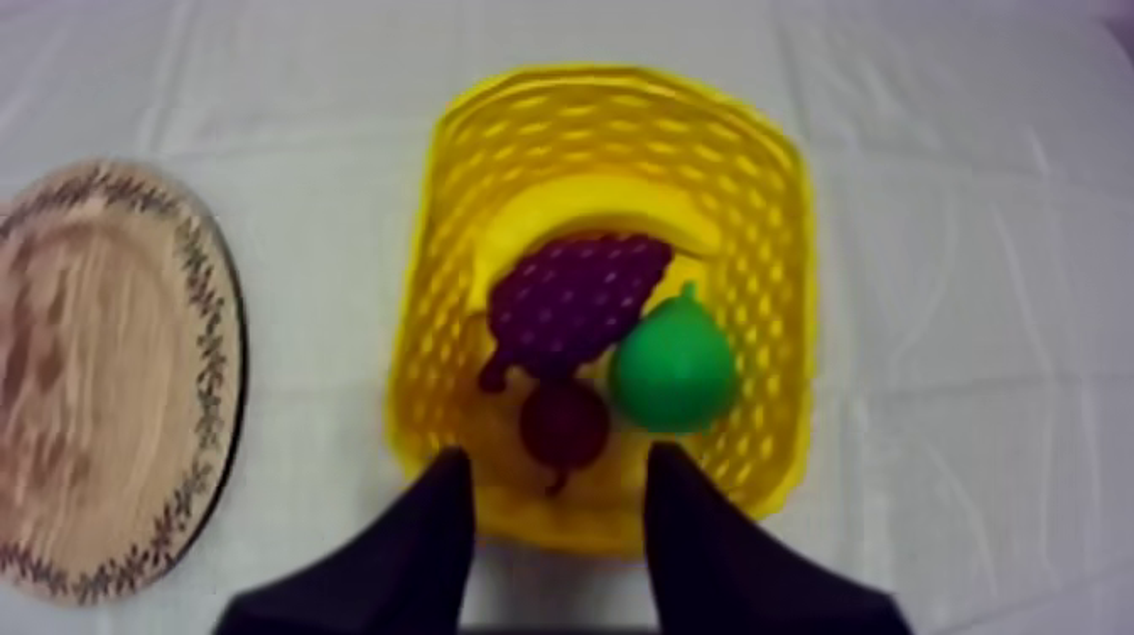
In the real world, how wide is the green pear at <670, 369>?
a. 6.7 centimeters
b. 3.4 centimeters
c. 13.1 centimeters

a

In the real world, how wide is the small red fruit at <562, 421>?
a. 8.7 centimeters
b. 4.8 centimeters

b

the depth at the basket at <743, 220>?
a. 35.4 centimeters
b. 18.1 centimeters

a

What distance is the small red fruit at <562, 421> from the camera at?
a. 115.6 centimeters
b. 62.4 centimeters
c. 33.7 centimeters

c

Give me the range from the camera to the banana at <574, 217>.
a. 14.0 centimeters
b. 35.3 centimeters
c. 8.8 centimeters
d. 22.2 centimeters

b

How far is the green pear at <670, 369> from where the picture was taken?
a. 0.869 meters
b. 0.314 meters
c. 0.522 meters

b

